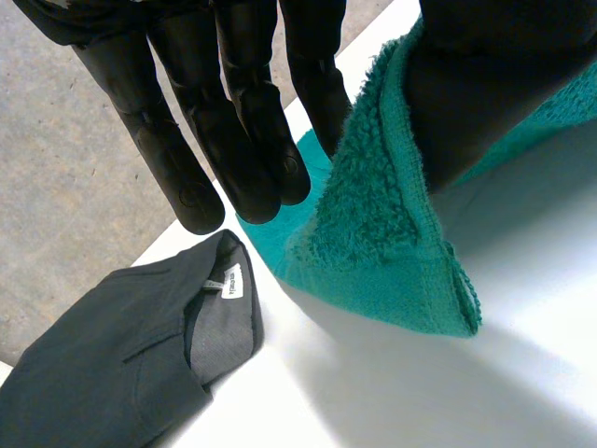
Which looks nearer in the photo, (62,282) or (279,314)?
(279,314)

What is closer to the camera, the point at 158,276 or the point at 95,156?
the point at 158,276

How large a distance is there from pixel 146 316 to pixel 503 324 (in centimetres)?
23.4

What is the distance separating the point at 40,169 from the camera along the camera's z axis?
1.852ft

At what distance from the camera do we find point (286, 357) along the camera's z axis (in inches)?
8.97

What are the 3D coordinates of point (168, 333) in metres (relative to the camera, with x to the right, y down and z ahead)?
(-0.084, 0.068, 0.233)

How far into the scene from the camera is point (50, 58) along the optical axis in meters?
0.55

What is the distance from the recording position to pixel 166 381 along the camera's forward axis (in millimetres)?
221

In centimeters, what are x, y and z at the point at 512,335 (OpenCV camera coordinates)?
(9.4, 4.8, 15.9)

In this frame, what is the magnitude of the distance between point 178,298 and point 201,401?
74 mm

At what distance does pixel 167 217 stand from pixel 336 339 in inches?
20.77

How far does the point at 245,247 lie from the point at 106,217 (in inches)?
15.15

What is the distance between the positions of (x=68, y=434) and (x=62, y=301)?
47.3cm

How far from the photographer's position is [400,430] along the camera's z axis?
0.522ft

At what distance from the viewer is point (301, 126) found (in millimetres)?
555

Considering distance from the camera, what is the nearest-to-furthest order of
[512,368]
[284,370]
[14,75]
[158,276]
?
[512,368], [284,370], [158,276], [14,75]

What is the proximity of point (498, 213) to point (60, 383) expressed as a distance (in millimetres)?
300

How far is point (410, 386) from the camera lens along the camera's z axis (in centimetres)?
16.9

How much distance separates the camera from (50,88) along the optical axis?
0.55 m

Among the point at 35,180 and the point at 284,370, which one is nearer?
the point at 284,370

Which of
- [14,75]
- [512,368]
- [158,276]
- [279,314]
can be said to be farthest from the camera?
[14,75]

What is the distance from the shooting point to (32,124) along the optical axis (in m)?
0.55

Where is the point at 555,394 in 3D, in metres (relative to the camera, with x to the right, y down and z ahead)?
(0.097, 0.063, 0.137)
